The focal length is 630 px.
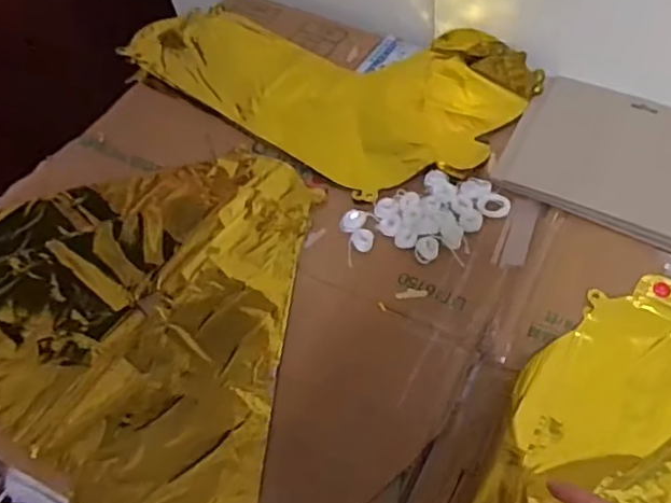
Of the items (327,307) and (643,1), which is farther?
(643,1)

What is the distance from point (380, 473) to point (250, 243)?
9.48 inches

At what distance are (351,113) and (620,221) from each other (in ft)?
0.966

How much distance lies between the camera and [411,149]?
0.631 meters

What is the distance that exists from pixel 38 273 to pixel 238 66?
31.1 centimetres

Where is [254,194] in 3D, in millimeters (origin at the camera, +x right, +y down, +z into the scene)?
(-74, -52, 623)

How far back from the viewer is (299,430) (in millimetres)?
487

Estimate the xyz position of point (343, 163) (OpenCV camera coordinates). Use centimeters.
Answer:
(1.0, -8.5, 63.7)

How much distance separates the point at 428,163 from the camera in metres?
0.616

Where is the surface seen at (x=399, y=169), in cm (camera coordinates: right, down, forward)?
(6.4, -7.8, 61.7)

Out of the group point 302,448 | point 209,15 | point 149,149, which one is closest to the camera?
point 302,448

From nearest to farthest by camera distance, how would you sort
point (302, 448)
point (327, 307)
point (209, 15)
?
point (302, 448), point (327, 307), point (209, 15)

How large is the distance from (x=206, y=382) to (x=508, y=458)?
0.246m

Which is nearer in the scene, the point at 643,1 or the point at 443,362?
the point at 443,362

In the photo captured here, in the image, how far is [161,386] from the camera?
1.713 ft

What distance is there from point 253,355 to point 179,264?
0.379 ft

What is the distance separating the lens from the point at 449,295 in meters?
0.542

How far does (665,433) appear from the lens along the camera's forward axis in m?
0.447

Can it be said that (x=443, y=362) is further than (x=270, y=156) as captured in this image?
No

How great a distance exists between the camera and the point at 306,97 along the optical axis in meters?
0.707

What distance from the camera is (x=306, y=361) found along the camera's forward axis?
51.9cm

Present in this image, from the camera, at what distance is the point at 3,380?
21.40 inches

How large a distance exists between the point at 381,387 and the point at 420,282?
104 mm
